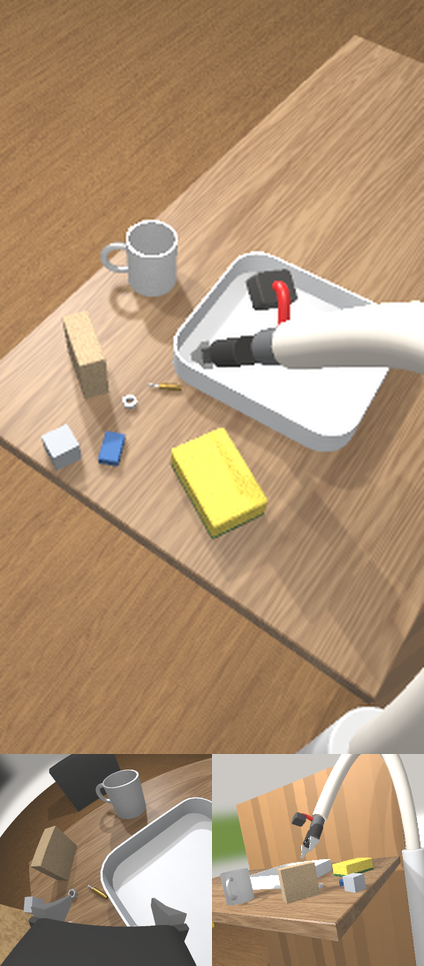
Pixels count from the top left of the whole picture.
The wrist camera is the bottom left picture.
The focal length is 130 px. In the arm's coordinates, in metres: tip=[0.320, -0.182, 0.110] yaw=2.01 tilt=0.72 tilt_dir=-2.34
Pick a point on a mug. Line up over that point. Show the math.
Mug: at (124, 795)
Where the gripper would land, going straight down: (131, 908)
Gap right in the image ≈ 0.005 m, ignoring height (the point only appears left of the landing spot because of the viewpoint)
Gap up in the image ≈ 0.175 m
Image right, in the arm's axes = (cos(yaw), sin(yaw)) = (cos(2.01), sin(2.01)) = (-0.425, 0.905)
Image up, in the arm's axes = (-sin(yaw), cos(yaw)) = (-0.905, -0.425)
Move = gap right × image right + gap up × image up = 0.005 × (-0.425, 0.905) + 0.175 × (-0.905, -0.425) = (-0.160, -0.070) m
Target = tip + move = (0.320, -0.182) + (-0.160, -0.070) = (0.160, -0.252) m
Distance to move = √((-0.160)² + (-0.070)²) = 0.175 m
Lined up before the move (within 0.02 m)? 0.175 ≥ 0.02, so no
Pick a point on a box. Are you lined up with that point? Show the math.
Box: at (54, 854)
Where the gripper would land, going straight down: (131, 908)
Gap right in the image ≈ -0.124 m
Gap up in the image ≈ 0.082 m
Image right, in the arm's axes = (cos(yaw), sin(yaw)) = (cos(2.01), sin(2.01)) = (-0.425, 0.905)
Image up, in the arm's axes = (-sin(yaw), cos(yaw)) = (-0.905, -0.425)
Move = gap right × image right + gap up × image up = -0.124 × (-0.425, 0.905) + 0.082 × (-0.905, -0.425) = (-0.022, -0.147) m
Target = tip + move = (0.320, -0.182) + (-0.022, -0.147) = (0.298, -0.329) m
Distance to move = √((-0.022)² + (-0.147)²) = 0.149 m
Lined up (within 0.02 m)? 0.149 ≥ 0.02, so no
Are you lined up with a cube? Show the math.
Cube: at (31, 902)
Where the gripper would land, going straight down: (131, 908)
Gap right in the image ≈ -0.195 m
Gap up in the image ≈ -0.006 m, ignoring height (the point only appears above the landing spot because of the viewpoint)
Image right, in the arm's axes = (cos(yaw), sin(yaw)) = (cos(2.01), sin(2.01)) = (-0.425, 0.905)
Image up, in the arm's axes = (-sin(yaw), cos(yaw)) = (-0.905, -0.425)
Move = gap right × image right + gap up × image up = -0.195 × (-0.425, 0.905) + (-0.006) × (-0.905, -0.425) = (0.088, -0.174) m
Target = tip + move = (0.320, -0.182) + (0.088, -0.174) = (0.408, -0.356) m
Distance to move = √(0.088² + (-0.174)²) = 0.195 m
Lined up (within 0.02 m)? 0.195 ≥ 0.02, so no
